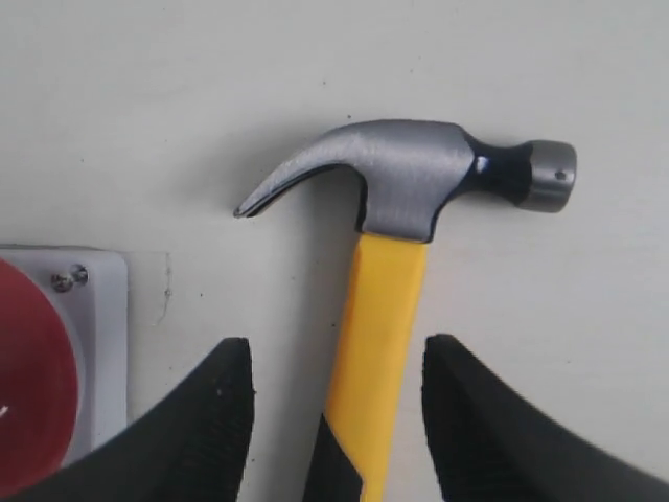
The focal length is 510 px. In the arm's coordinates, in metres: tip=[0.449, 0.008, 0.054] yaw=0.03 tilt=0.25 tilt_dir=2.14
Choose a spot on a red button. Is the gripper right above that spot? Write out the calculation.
Red button: pixel (31, 357)
Where the gripper would land: (356, 306)
Offset right in the picture ≈ -0.101 m
Offset up in the picture ≈ -0.015 m
Picture right, in the arm's axes = (cos(yaw), sin(yaw)) = (cos(0.03), sin(0.03)) = (1.000, 0.030)
Picture up, in the arm's axes = (-sin(yaw), cos(yaw)) = (-0.030, 1.000)
Move = offset right * picture right + offset up * picture up = -0.101 * (1.000, 0.030) + (-0.015) * (-0.030, 1.000) = (-0.101, -0.018) m
Target = tip + move = (0.449, 0.008) + (-0.101, -0.018) = (0.348, -0.010) m
Distance to move = sqrt((-0.101)^2 + (-0.018)^2) = 0.103 m
Lined up (within 0.02 m)? 0.103 >= 0.02, so no
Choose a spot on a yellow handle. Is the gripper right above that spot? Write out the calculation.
Yellow handle: pixel (382, 315)
Where the gripper would land: (356, 306)
Offset right in the picture ≈ 0.009 m
Offset up in the picture ≈ -0.003 m
Picture right, in the arm's axes = (cos(yaw), sin(yaw)) = (cos(0.03), sin(0.03)) = (1.000, 0.030)
Picture up, in the arm's axes = (-sin(yaw), cos(yaw)) = (-0.030, 1.000)
Move = offset right * picture right + offset up * picture up = 0.009 * (1.000, 0.030) + (-0.003) * (-0.030, 1.000) = (0.009, -0.003) m
Target = tip + move = (0.449, 0.008) + (0.009, -0.003) = (0.458, 0.005) m
Distance to move = sqrt(0.009^2 + (-0.003)^2) = 0.009 m
Lined up (within 0.02 m)? 0.009 < 0.02, so yes
